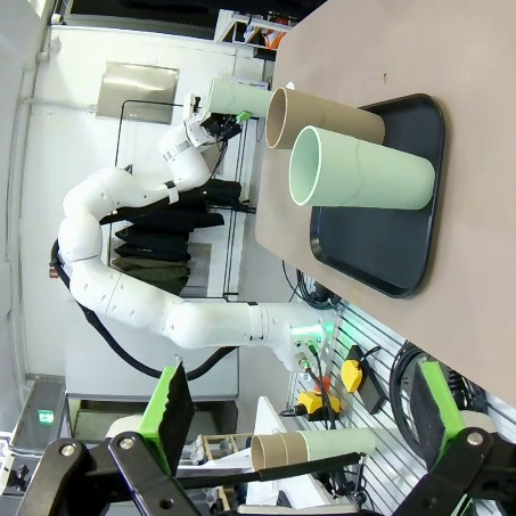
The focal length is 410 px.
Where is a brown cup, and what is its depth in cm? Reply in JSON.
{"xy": [294, 108], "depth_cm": 50.8}
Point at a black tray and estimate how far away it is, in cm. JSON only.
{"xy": [375, 245], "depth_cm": 59.4}
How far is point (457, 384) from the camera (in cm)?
57.4
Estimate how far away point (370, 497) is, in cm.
77.0
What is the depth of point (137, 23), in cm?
371.9
